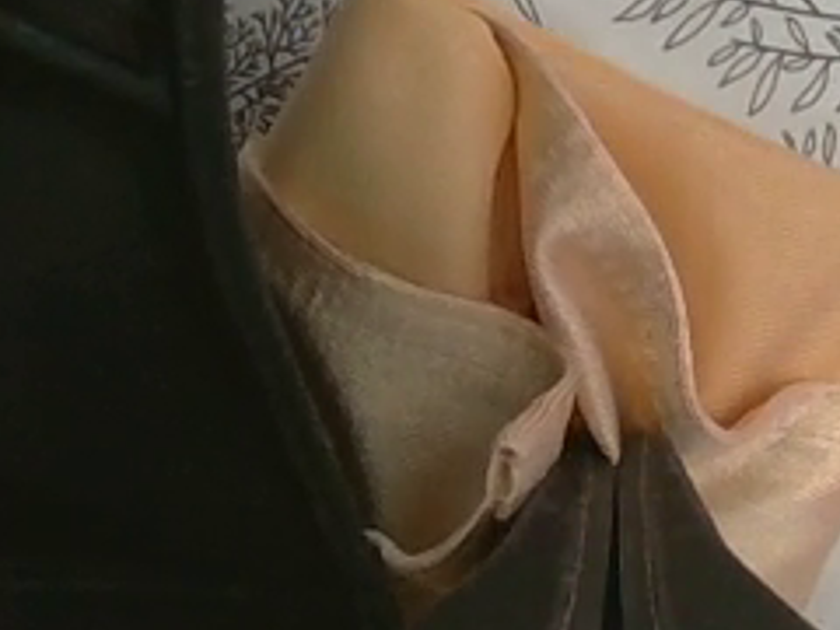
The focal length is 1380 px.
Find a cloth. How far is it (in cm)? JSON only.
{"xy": [516, 246], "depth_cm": 14.2}
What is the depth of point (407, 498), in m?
0.142
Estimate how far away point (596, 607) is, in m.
0.097
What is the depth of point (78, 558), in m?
0.112
